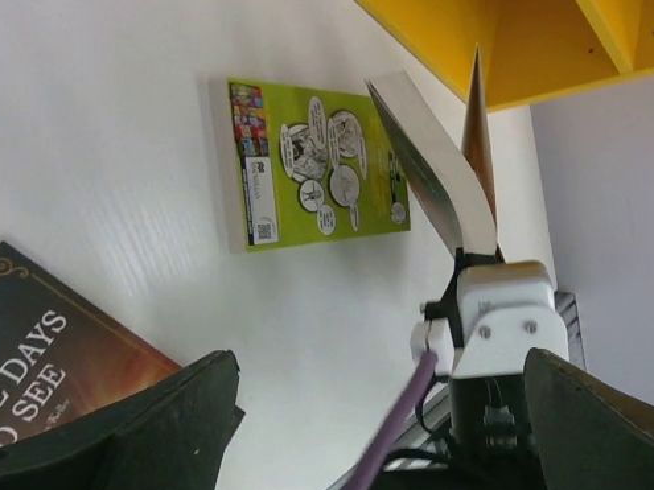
Suppose the dark paperback at (38, 358) is pushed on its left side, camera view. Does it slide toward the green book at (320, 171)? -> yes
If you read the image row by row starting at the top edge, which of the dark paperback at (38, 358) or the green book at (320, 171) comes up first? -> the green book
Which side of the green book at (320, 171), right or left from the camera's view, is farther from the dark paperback at (38, 358) for a hand to reach in? -> right
